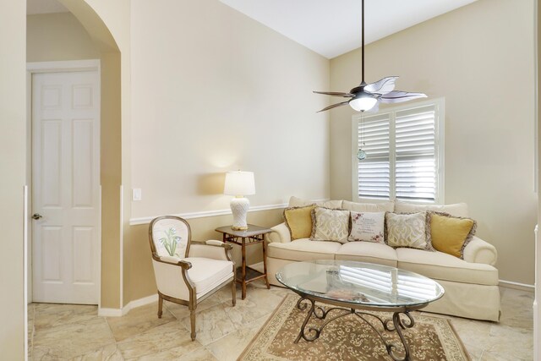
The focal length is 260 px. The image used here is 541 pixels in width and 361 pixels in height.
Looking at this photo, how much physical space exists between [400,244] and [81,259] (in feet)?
11.6

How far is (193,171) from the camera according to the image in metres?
3.16

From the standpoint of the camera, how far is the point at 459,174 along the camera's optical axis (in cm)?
353

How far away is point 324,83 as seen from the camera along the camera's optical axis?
4934 mm

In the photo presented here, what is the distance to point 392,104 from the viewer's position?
163 inches

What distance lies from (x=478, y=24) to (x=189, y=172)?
13.5 feet

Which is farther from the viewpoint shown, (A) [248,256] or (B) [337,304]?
(A) [248,256]

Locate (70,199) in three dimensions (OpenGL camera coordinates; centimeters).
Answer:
(-210, -20, -276)

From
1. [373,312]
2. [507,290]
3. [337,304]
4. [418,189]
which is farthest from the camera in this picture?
[418,189]

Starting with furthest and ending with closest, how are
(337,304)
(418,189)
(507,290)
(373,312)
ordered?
(418,189) > (507,290) > (373,312) > (337,304)

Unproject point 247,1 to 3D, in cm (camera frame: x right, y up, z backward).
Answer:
(-30, 231, -340)

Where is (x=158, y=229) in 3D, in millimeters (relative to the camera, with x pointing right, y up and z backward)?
(-1120, -490, -2633)

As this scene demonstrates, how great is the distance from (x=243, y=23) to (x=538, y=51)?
3.28m

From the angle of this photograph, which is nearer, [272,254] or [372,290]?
[372,290]

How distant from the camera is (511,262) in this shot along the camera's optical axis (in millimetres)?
3178

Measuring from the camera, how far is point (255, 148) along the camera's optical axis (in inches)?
151

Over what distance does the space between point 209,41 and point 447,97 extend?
3.28m

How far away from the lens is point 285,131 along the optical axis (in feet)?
14.0

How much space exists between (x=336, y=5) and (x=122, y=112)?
296cm

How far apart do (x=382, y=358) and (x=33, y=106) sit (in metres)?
3.99

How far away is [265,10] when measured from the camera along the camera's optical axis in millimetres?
3588

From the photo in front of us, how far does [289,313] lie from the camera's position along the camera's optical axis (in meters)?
2.58
